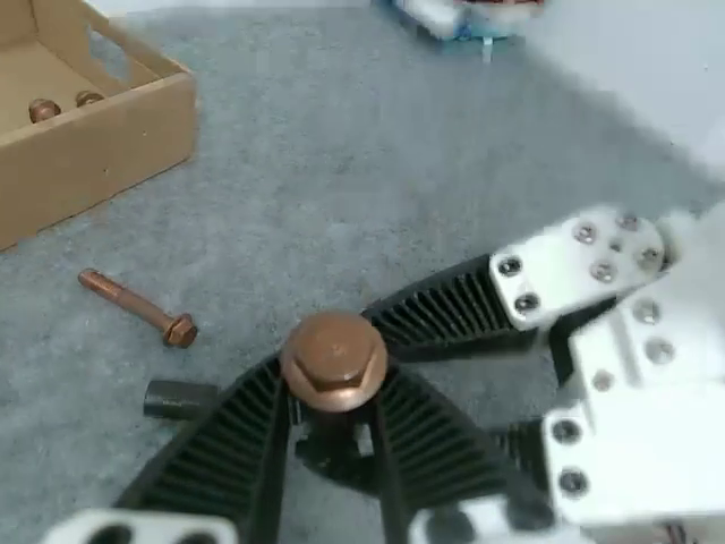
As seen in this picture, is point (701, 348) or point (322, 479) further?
point (322, 479)

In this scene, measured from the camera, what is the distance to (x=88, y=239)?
0.31m

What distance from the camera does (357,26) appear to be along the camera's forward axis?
0.61 meters

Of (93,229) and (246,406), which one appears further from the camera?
(93,229)

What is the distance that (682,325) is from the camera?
105 millimetres

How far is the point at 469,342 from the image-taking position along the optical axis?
13.4cm

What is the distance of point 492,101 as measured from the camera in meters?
0.58

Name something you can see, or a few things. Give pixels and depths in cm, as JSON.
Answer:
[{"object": "loose bolt", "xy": [130, 307], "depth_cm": 28.0}, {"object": "box", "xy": [103, 126], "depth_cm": 29.2}]

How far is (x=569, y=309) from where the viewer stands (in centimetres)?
12.0

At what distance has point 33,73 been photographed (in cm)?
39.3

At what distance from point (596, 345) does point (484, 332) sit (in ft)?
0.09

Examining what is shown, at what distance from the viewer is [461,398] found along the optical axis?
306mm

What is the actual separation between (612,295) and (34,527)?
23.5cm

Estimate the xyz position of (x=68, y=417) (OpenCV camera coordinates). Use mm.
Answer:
(-137, 68, 241)

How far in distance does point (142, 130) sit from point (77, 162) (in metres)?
0.04

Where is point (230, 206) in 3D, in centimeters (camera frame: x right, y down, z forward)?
(-9.0, -4.6, 35.7)

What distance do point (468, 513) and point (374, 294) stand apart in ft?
0.88

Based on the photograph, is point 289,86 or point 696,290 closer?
point 696,290
